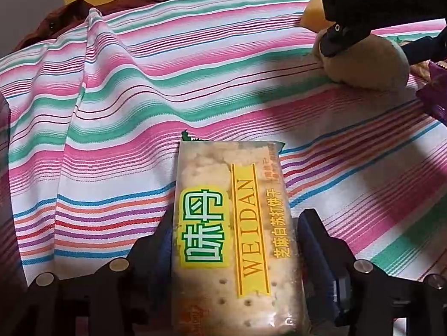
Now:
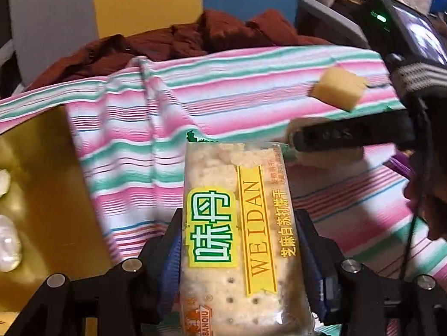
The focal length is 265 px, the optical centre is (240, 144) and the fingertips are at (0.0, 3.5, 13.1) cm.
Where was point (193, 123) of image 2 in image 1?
[142, 65]
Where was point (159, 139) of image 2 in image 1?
[91, 88]
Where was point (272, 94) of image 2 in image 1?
[247, 25]
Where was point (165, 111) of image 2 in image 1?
[103, 56]
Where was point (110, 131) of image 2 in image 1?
[38, 88]
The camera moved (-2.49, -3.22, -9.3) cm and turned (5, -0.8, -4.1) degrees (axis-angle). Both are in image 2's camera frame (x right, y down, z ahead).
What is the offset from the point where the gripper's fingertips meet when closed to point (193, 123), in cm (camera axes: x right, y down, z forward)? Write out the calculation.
In image 1: (142, 65)
Lens distortion: too large to triangulate
Depth by eye ≈ 29.5 cm
Right of the camera = (x - centre x) × depth / focal length = (193 - 240) × 29.5 / 265 = -5.2 cm
Down from the camera = (y - centre y) × depth / focal length = (123 - 144) × 29.5 / 265 = -2.3 cm
From the fingertips = (right, down, depth) - fingertips = (-5.2, -2.3, 29.5) - (0.0, 3.5, 13.1) = (-5.2, -5.8, 16.4) cm
If I closed now, would that point be between the fingertips? no
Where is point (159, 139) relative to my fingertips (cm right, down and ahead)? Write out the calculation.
In image 1: (91, 88)
Lens distortion: too large to triangulate
Depth by eye ≈ 28.6 cm
Right of the camera ≈ -9.0 cm
Down from the camera ≈ -0.5 cm
From the fingertips = (right, down, depth) - fingertips = (-9.0, -0.5, 28.6) - (0.0, 3.5, 13.1) = (-9.0, -4.0, 15.5) cm
If I closed now, would that point be between the fingertips? no
